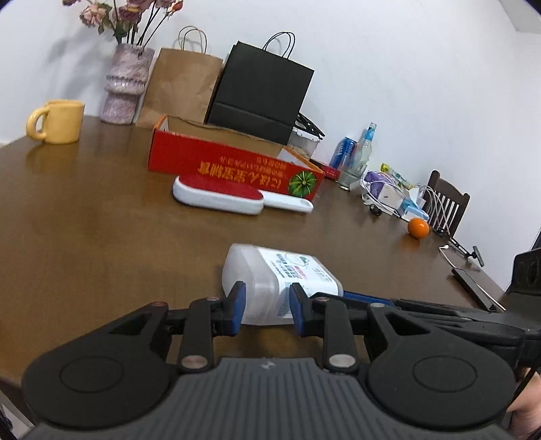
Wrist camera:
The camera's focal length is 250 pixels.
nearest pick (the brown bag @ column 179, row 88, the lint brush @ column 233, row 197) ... The lint brush
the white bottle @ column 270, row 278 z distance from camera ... 6 inches
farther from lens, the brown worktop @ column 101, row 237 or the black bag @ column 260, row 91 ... The black bag
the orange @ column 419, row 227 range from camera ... 24 inches
